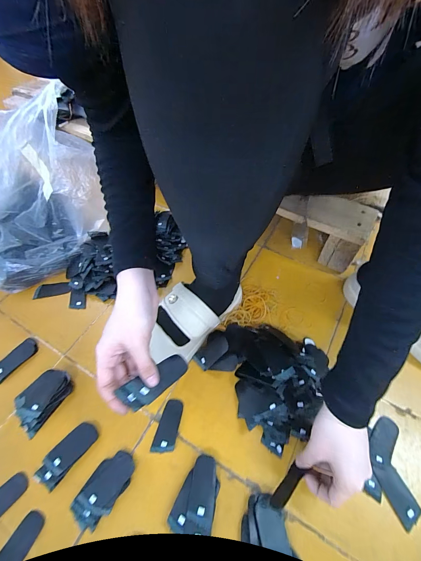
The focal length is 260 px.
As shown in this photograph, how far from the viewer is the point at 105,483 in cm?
35.9

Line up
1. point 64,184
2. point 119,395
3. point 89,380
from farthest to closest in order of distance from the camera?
point 64,184 > point 89,380 > point 119,395

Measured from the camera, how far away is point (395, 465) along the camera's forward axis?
36.5 centimetres

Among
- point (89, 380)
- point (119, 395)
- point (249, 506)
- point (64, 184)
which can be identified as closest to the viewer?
point (119, 395)

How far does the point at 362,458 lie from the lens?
0.290 metres

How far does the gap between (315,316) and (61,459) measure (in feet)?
1.532

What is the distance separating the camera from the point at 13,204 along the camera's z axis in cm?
51.1

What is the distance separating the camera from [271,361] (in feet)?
1.264

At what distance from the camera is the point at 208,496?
13.51 inches

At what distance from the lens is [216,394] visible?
1.389 feet

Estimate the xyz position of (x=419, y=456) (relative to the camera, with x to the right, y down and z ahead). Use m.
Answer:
(0.292, 0.246, 0.371)

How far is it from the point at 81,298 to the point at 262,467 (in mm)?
429

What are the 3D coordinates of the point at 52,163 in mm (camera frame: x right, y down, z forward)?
(-296, -218, 495)

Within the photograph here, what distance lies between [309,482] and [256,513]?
0.078 metres

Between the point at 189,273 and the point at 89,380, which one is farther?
the point at 189,273

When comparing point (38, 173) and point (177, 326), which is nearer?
point (177, 326)

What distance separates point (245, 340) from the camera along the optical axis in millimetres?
440

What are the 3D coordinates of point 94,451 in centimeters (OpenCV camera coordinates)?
(-16.8, 24.9, 38.4)

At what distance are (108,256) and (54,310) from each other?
0.500ft

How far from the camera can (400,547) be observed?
319mm

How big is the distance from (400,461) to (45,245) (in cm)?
70.8

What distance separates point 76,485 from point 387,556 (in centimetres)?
40.2

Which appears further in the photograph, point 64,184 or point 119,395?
point 64,184
